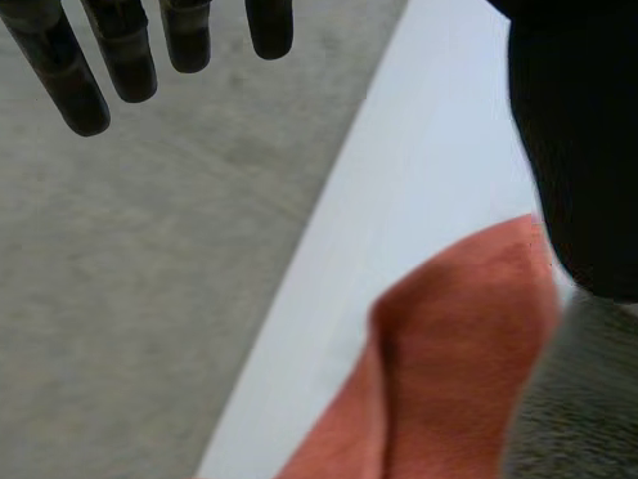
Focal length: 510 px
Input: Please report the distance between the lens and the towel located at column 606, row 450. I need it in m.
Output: 0.171
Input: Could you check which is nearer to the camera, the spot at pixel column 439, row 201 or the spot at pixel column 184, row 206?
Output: spot at pixel column 439, row 201
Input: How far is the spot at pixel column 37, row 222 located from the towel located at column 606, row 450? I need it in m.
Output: 0.483
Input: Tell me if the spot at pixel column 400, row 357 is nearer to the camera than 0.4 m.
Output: Yes.
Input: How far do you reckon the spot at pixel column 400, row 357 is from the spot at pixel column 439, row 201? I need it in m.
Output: 0.126
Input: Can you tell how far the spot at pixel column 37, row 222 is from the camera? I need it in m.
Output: 0.472
